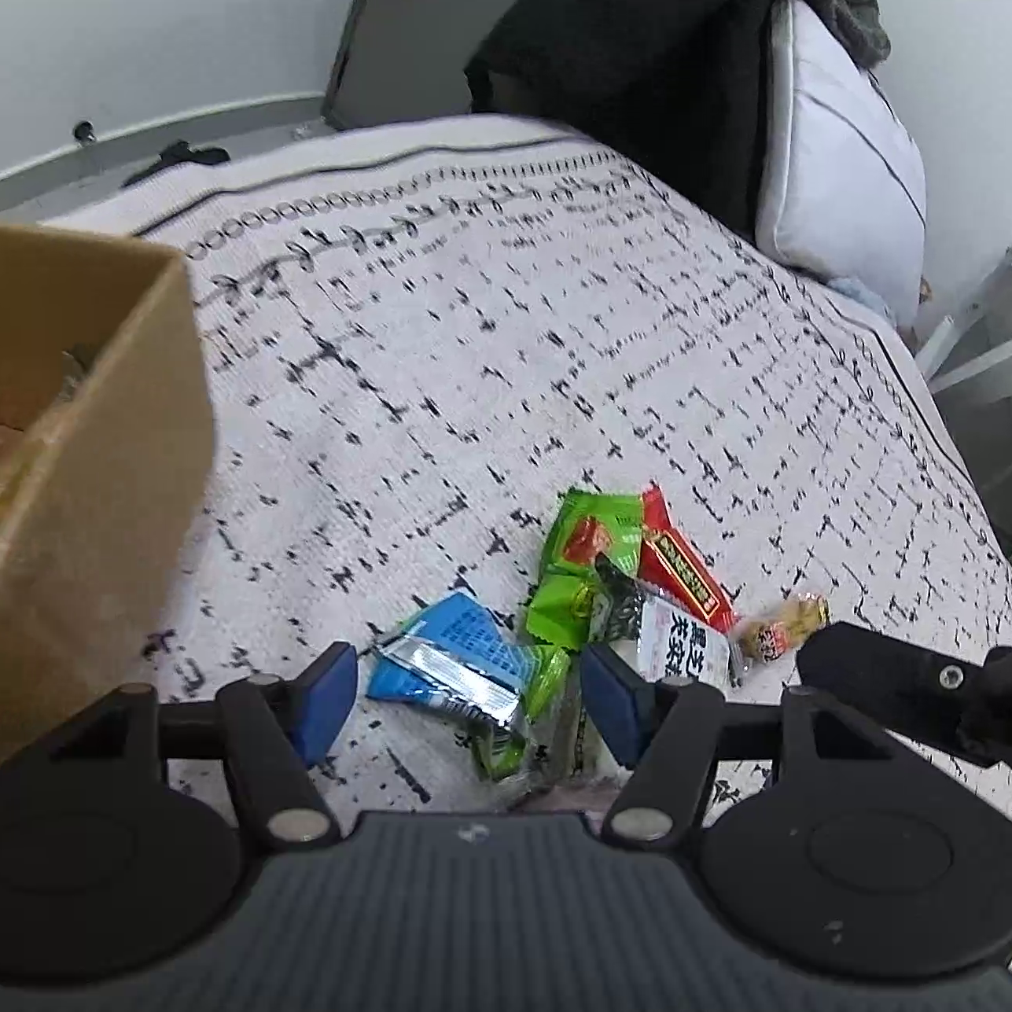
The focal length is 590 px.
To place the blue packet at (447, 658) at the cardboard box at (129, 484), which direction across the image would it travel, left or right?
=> left
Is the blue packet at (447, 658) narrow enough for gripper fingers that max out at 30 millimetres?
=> nope
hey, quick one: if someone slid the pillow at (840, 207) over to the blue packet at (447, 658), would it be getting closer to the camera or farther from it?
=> closer
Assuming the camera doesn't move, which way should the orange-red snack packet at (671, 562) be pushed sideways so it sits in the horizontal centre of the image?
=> left
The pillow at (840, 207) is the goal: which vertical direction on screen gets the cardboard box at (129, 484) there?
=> up
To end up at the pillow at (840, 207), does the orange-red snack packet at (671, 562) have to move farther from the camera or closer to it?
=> farther
